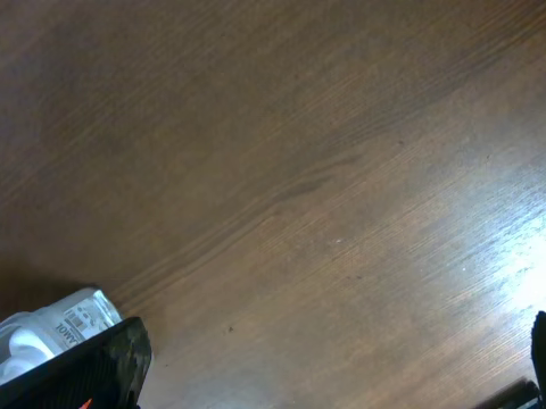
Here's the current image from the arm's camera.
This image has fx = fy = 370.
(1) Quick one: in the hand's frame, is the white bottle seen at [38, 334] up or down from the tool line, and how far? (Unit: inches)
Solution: It's 6.1 inches down in the gripper's frame.
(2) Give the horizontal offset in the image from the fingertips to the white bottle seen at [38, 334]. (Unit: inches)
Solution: Something like 9.5 inches left.
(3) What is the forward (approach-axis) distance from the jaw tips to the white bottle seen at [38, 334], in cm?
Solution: 15.7 centimetres from the fingertips.
